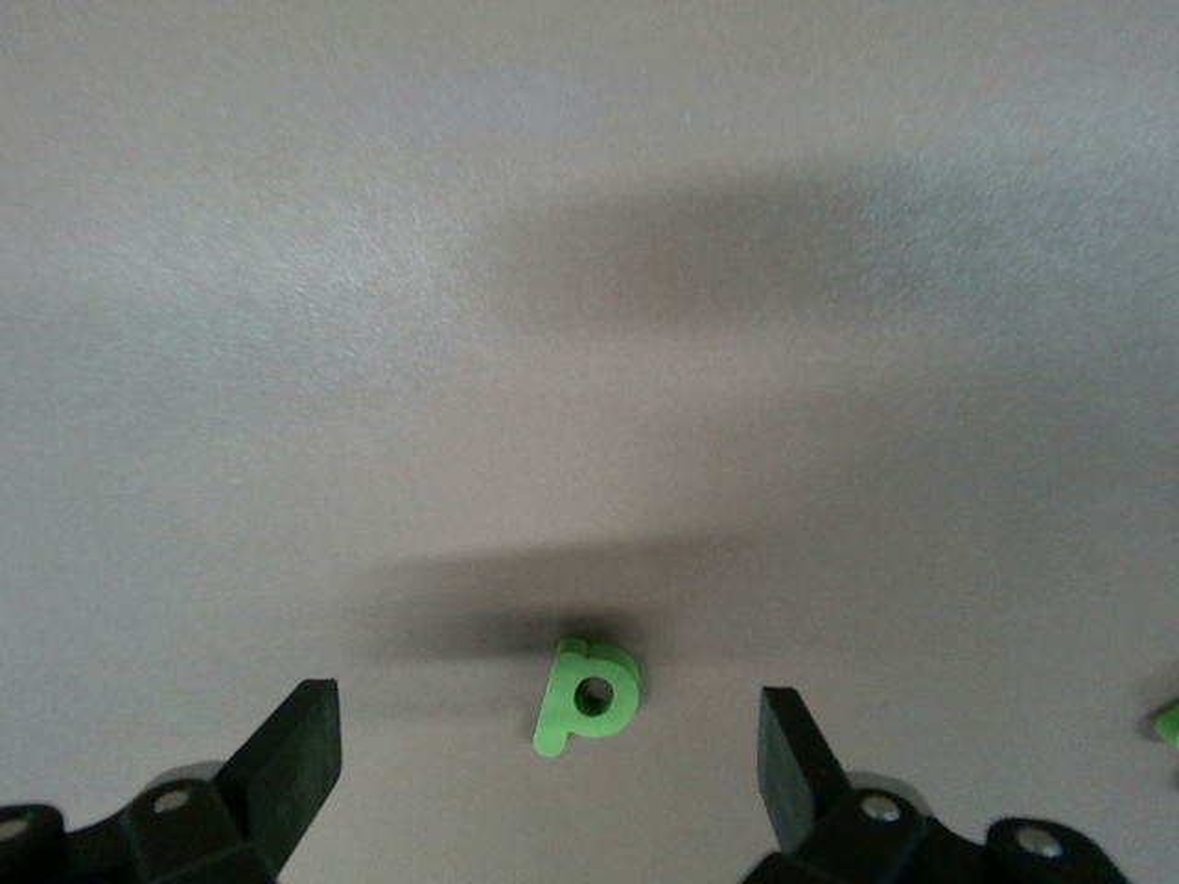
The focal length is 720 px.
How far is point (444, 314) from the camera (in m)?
0.17
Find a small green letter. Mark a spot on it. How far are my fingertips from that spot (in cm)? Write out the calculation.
Where the fingertips would meet: pixel (550, 719), depth ~ 16.4 cm
Small green letter: pixel (579, 709), depth ~ 19.1 cm
Forward = object depth - fingertip depth = 19.1 - 16.4 = 2.7 cm
Right of the fingertips ~ 0.6 cm
Down from the fingertips ~ 0.8 cm
Distance = sqrt(forward**2 + right**2 + down**2) = sqrt(2.7**2 + 0.6**2 + 0.8**2) = 2.9 cm
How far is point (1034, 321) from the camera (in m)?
0.17
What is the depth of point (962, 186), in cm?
16.4
